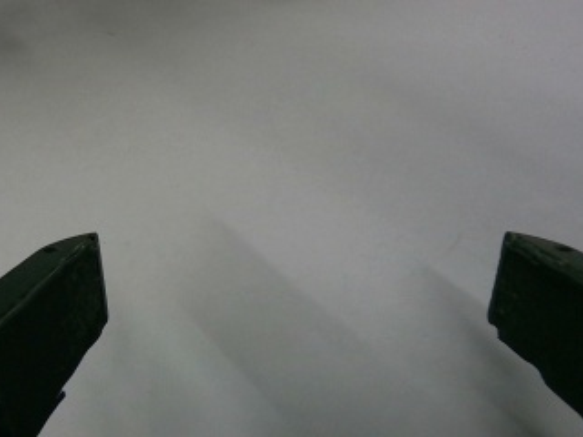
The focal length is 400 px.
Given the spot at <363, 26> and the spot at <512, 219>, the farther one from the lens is the spot at <363, 26>.
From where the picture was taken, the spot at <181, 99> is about 16 centimeters away.
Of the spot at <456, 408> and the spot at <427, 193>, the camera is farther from the spot at <427, 193>.
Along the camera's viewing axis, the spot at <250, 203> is 14 centimeters out.
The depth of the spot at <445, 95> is 15 centimeters.
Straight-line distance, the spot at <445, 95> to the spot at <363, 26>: 5 centimeters.
